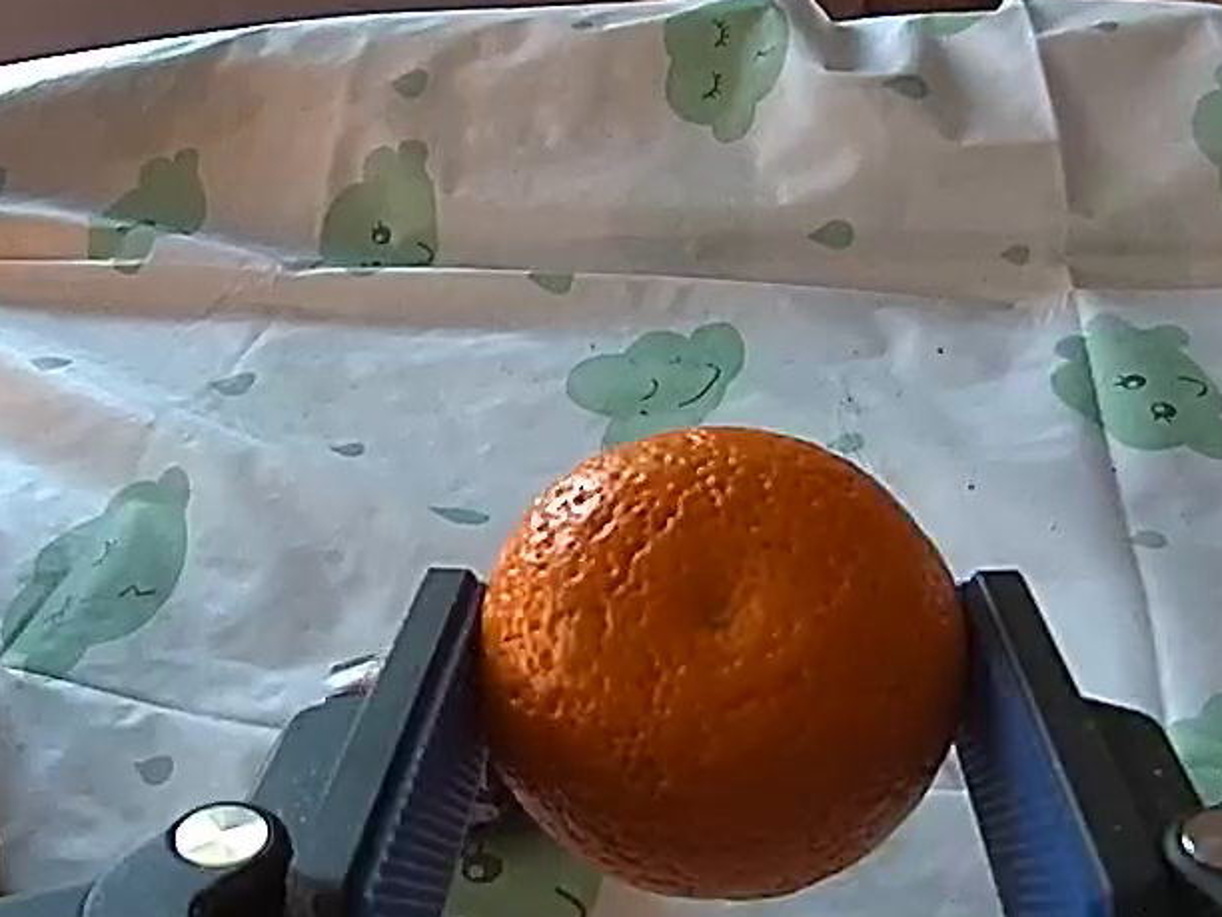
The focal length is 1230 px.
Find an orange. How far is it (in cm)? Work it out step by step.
Position in the image: (725, 634)
Opposite edges: (478, 663), (963, 663)
Size in pixels = 963 - 478 = 485 px
True size ≈ 4.3 cm
Depth = focal length × true size / size in pixels = 1230 × 4.3 / 485 = 10.9 cm
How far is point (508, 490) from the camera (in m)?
0.28
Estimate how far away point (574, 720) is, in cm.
9.7
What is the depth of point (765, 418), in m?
0.30
